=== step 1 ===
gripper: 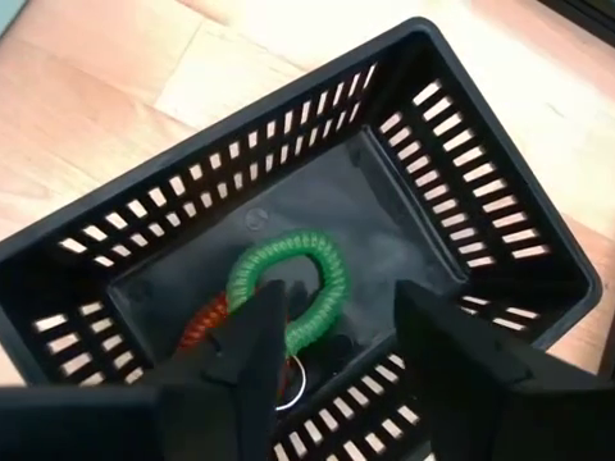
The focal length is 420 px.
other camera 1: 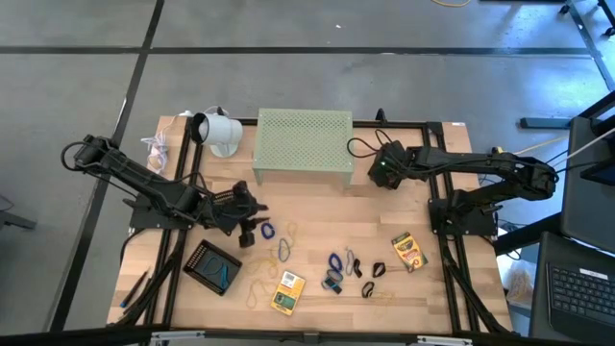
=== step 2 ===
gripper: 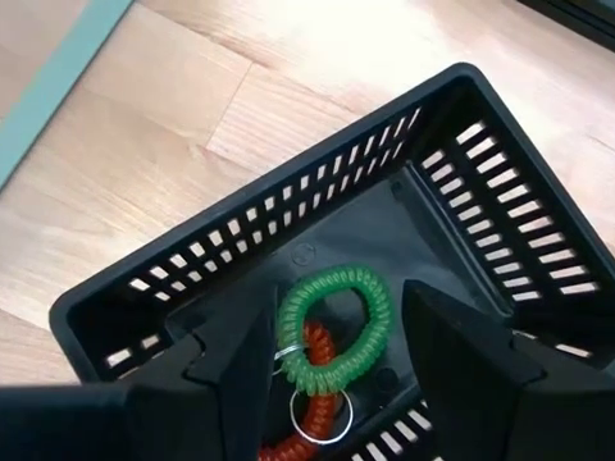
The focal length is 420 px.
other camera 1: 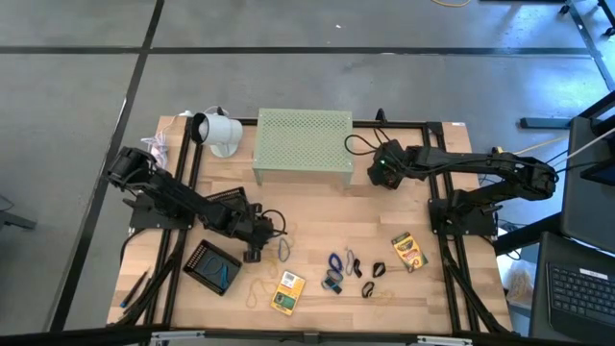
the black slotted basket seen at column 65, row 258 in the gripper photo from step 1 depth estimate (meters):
0.123
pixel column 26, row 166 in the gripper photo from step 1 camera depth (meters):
0.156
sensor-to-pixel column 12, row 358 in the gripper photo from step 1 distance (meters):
0.101
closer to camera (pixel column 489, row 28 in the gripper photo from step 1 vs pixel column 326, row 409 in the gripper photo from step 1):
pixel column 326, row 409 in the gripper photo from step 1
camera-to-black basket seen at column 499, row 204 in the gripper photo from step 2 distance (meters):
0.159
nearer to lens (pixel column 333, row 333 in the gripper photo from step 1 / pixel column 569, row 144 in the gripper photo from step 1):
pixel column 333, row 333 in the gripper photo from step 1
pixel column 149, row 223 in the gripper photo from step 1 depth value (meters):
0.139
